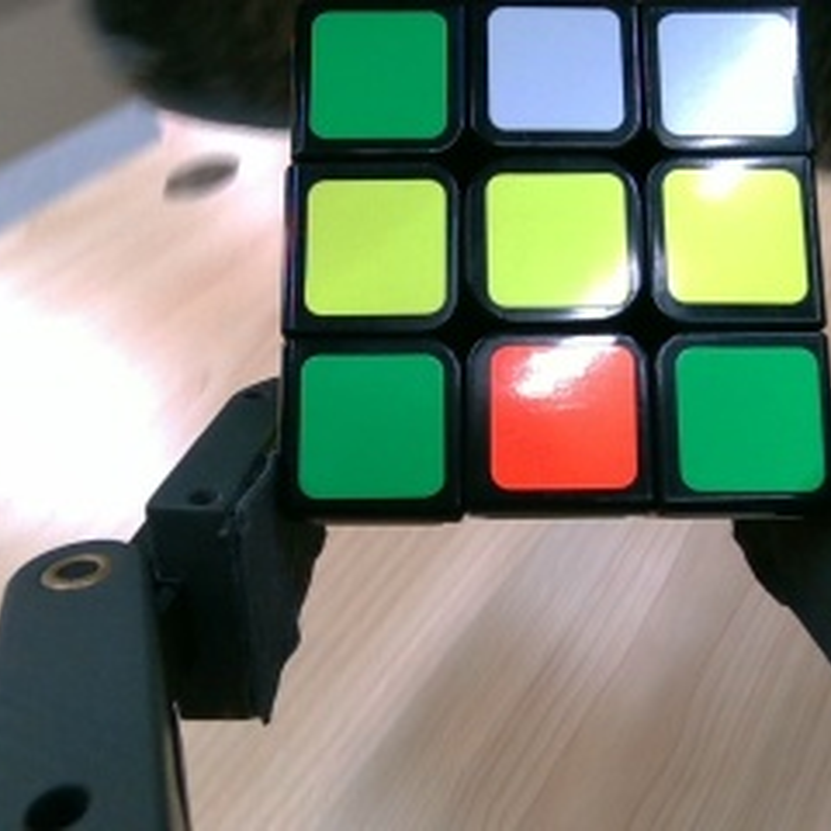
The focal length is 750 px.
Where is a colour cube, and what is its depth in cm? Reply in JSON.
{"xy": [555, 354], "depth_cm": 7.9}
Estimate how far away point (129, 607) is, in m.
0.065
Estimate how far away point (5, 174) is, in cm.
149.2
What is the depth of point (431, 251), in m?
0.082
